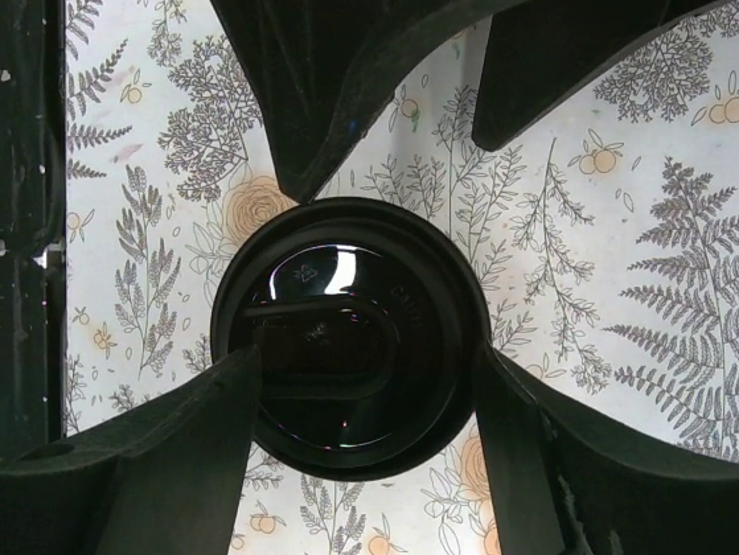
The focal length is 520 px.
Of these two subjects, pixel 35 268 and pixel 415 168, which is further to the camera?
pixel 35 268

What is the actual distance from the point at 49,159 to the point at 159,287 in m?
0.091

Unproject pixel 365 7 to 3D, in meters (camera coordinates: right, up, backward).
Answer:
(-0.001, 0.053, -0.103)

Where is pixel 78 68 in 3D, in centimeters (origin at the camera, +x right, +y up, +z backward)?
(-14.9, 10.7, -26.7)

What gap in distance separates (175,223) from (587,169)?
20.3 cm

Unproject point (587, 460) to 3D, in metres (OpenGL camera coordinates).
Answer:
(0.031, -0.026, -0.072)

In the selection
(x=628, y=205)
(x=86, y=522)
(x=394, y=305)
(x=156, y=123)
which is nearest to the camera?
(x=86, y=522)

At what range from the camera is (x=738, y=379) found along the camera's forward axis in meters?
0.238

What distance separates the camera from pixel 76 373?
0.910 ft

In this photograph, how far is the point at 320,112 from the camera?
0.128 metres

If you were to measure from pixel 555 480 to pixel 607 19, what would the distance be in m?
0.146

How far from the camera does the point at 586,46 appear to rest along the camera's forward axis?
0.170 metres

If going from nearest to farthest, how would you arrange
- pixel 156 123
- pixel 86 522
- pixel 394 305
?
pixel 86 522
pixel 394 305
pixel 156 123

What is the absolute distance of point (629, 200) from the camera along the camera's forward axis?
0.785ft

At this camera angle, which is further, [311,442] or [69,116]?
[69,116]

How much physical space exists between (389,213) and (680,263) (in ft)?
0.529

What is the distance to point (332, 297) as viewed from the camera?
14.9 centimetres

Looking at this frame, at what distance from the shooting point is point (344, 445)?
155 mm

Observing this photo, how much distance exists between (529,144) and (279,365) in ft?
0.534

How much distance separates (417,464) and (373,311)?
52 mm

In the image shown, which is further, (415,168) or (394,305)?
(415,168)

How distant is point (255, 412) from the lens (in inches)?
5.60

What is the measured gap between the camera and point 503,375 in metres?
0.118
